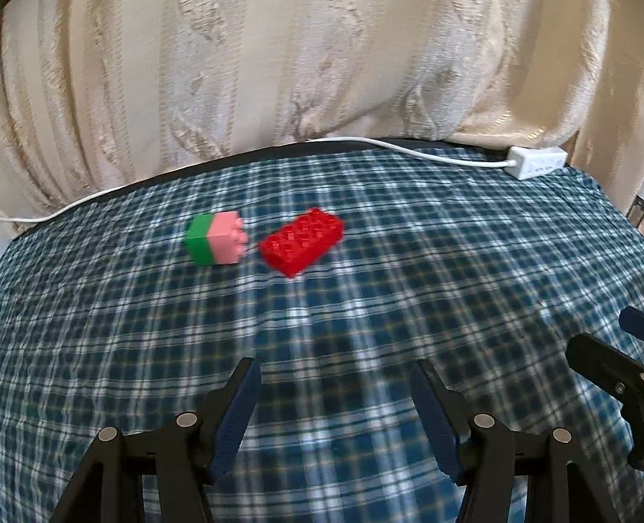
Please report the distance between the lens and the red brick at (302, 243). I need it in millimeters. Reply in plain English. 214 millimeters, roughly.
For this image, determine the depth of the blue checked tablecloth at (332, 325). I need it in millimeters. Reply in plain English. Its depth is about 183 millimeters.
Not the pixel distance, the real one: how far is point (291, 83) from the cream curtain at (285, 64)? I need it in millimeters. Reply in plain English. I'd say 29 millimeters.
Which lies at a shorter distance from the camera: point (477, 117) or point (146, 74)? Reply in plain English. Point (146, 74) is the nearer one.
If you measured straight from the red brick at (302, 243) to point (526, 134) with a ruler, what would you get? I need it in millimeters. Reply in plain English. Estimated: 377 millimeters.
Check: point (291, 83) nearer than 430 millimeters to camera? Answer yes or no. Yes
